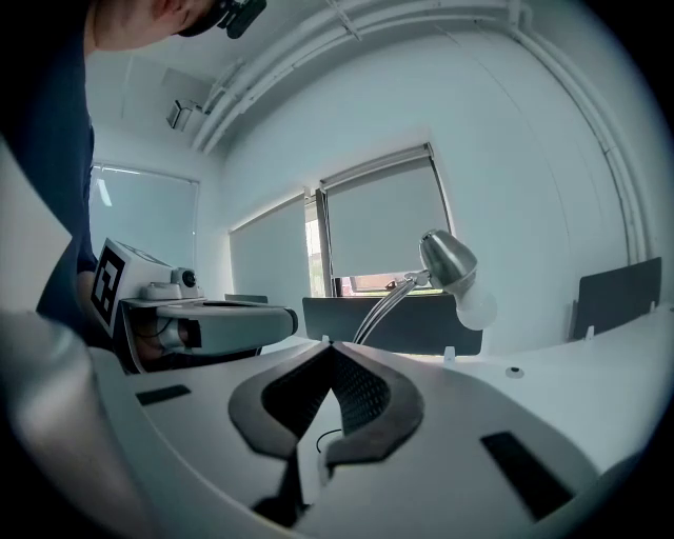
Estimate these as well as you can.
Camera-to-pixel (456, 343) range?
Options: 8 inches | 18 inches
18 inches
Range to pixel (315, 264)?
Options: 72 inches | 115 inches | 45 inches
45 inches
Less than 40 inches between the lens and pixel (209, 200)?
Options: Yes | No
No
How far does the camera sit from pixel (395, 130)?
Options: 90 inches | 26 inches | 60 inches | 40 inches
26 inches
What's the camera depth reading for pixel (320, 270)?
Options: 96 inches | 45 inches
45 inches
